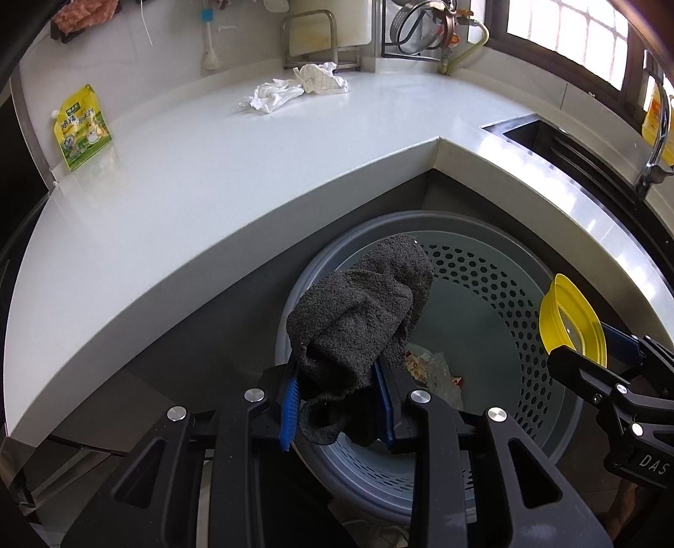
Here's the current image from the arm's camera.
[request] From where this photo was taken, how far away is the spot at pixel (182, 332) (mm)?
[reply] about 148 millimetres
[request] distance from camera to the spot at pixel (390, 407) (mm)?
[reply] about 76 millimetres
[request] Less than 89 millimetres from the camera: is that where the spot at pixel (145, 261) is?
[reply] nope
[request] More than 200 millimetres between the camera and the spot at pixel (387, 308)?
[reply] nope
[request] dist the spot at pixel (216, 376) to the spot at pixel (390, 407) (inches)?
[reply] about 7.1 inches
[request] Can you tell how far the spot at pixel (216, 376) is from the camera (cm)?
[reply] about 20.0 centimetres
